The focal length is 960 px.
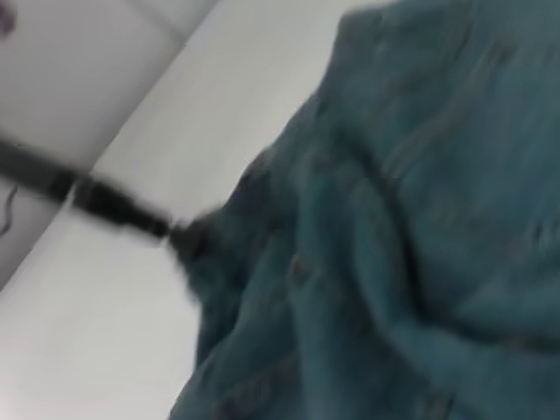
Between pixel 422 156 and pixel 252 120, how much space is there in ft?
0.747

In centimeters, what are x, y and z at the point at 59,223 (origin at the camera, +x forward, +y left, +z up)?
(85.2, 19.7, -1.2)

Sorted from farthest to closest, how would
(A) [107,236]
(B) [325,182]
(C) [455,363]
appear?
(A) [107,236] > (B) [325,182] > (C) [455,363]

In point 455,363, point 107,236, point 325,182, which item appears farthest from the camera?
point 107,236

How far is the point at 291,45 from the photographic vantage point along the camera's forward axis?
714 millimetres

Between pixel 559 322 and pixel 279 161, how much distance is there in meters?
0.254

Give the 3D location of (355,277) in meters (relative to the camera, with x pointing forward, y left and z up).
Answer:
(0.467, -0.036, -0.032)

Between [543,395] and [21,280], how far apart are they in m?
0.590

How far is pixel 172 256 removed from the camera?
0.659 metres

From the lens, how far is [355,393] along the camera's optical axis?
1.420 feet

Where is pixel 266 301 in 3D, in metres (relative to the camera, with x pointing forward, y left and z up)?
(0.525, 0.007, -0.050)

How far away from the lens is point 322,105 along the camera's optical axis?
1.852ft

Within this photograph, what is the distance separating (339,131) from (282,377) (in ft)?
0.463

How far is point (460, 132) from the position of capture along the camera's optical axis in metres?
0.476

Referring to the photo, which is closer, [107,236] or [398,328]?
[398,328]

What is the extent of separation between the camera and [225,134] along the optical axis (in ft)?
2.326

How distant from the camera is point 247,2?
0.831 m

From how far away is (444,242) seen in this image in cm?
44.3

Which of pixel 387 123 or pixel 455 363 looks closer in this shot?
pixel 455 363

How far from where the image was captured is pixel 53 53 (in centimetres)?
82.2

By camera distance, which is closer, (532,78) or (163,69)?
(532,78)

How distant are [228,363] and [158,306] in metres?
0.122

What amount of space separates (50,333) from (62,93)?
8.84 inches
